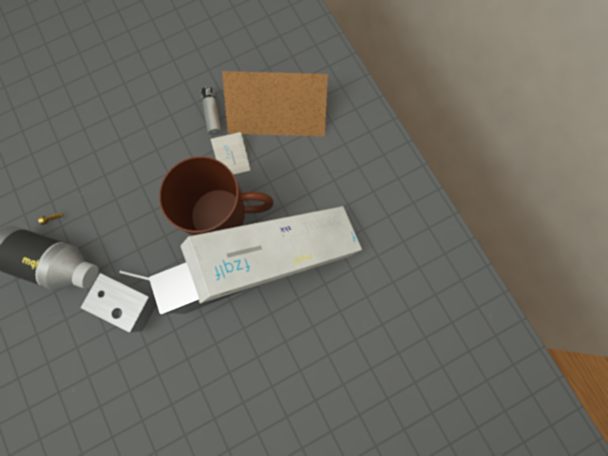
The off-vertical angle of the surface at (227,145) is 61°.
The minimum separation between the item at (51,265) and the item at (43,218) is 1.7 centimetres.
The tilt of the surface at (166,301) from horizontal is 0°.
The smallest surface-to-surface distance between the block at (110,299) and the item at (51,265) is 1.2 centimetres.
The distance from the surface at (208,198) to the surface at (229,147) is 7.3 centimetres.
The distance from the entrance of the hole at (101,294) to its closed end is 1.5 centimetres.
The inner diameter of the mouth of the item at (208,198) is 8.4 centimetres.
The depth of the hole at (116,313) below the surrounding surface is 1.9 centimetres.
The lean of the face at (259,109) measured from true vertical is 44°.
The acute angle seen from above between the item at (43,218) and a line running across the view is 18°.
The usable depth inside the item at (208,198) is 9.6 centimetres.
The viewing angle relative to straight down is 12°.
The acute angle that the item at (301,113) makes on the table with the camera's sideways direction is 2°.
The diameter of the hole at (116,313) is 1.4 centimetres.
